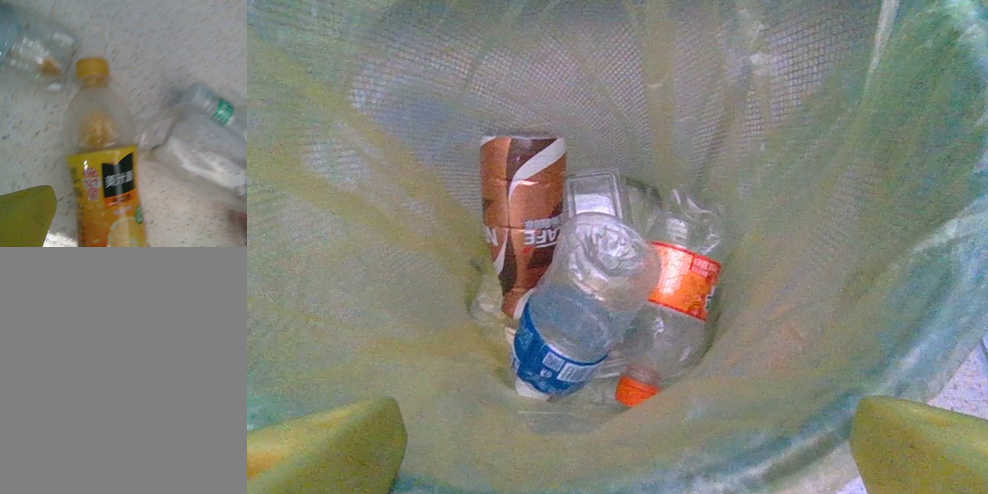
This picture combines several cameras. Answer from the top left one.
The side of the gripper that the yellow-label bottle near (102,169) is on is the left.
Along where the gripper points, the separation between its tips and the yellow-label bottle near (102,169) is 52 millimetres.
